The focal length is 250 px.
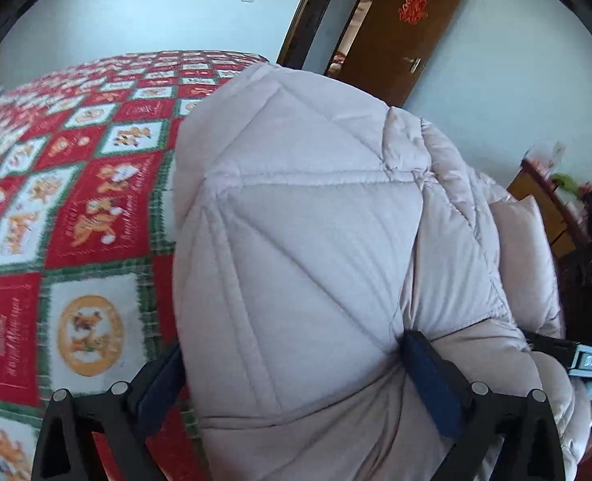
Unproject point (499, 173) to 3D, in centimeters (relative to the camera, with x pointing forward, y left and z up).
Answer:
(113.0, -127.0, 46.2)

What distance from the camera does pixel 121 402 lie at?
0.151ft

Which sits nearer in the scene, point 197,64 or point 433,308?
point 433,308

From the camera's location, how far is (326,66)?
3.234 m

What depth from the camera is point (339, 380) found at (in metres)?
0.083

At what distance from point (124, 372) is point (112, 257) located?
0.263 ft

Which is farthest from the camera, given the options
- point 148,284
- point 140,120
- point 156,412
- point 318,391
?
point 140,120

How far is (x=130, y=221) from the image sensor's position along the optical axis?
16.2 centimetres

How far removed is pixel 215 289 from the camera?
83 millimetres

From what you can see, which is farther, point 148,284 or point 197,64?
point 197,64

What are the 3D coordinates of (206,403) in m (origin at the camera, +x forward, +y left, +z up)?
(0.071, 0.032, -0.058)

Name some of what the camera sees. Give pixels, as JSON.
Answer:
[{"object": "folded pale quilted coat", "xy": [315, 267]}, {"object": "red patchwork bedspread", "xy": [72, 194]}]

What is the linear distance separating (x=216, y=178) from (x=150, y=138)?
9.00 inches

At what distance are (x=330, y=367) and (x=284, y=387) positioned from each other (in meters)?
0.019

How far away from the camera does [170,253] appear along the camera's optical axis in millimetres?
157

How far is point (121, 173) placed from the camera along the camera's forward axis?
195 millimetres

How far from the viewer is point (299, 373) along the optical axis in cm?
7.8
